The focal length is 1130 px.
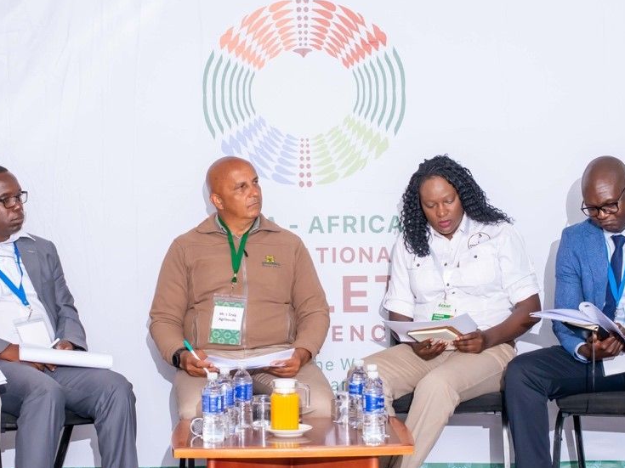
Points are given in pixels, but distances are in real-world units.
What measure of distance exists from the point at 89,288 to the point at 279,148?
3.20ft

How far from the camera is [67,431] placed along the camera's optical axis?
4.12 m

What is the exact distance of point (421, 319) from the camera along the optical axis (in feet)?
14.3

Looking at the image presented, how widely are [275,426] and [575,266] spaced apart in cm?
149

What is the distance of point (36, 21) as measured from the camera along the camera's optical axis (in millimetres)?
4661

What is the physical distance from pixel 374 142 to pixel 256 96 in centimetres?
53

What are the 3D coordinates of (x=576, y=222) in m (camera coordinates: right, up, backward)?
(1.08, 0.04, -4.61)

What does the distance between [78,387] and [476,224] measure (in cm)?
165

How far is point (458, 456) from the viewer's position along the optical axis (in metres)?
4.67

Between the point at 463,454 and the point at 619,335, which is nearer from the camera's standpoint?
the point at 619,335

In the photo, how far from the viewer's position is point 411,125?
4.67 meters

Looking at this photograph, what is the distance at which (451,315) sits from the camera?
4.27 meters

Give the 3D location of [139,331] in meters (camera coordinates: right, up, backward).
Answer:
(-0.72, -0.41, -4.65)

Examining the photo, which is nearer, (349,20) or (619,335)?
(619,335)

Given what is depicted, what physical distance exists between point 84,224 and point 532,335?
1.91 m

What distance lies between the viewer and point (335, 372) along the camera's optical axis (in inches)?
184

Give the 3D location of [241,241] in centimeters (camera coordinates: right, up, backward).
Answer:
(-28, -3, -434)

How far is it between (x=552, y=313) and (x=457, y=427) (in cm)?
99

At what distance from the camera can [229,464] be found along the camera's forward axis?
335 cm

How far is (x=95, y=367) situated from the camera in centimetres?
400

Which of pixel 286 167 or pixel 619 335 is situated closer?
pixel 619 335
